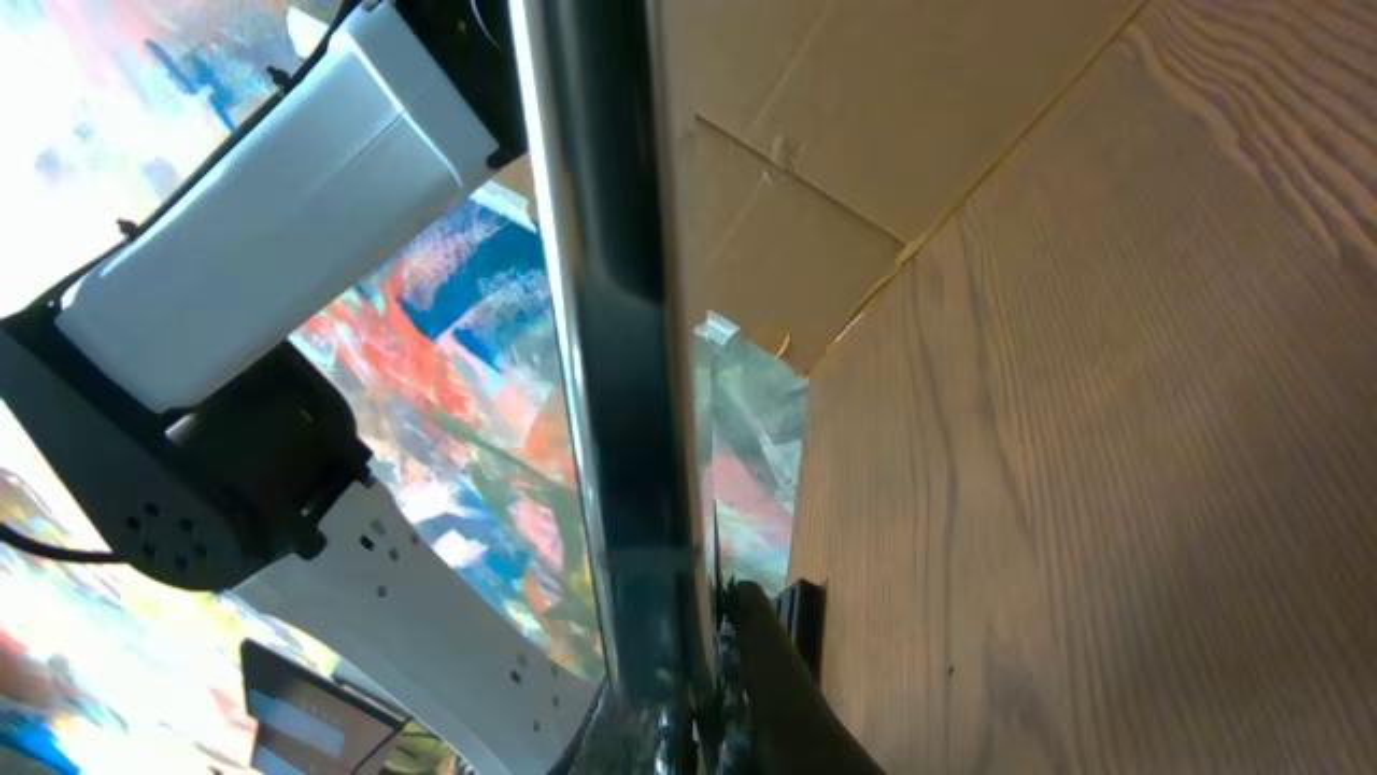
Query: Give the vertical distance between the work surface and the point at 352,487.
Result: approx. 327 mm
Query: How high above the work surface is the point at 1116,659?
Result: approx. 0 mm
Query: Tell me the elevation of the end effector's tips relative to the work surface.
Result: approx. 235 mm
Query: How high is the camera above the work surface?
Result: approx. 266 mm
